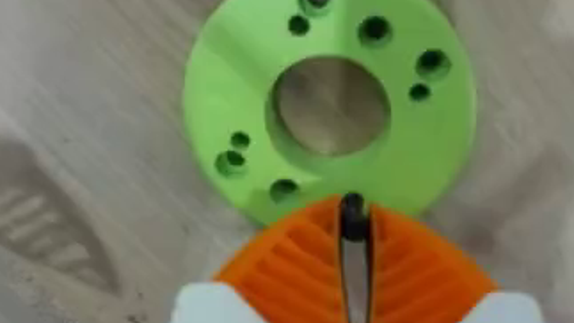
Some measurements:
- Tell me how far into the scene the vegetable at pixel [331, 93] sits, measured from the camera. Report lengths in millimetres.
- 211 mm.
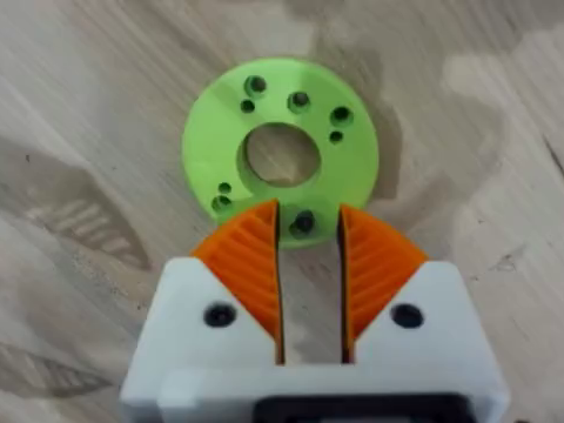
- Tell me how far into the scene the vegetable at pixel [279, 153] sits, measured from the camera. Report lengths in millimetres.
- 208 mm.
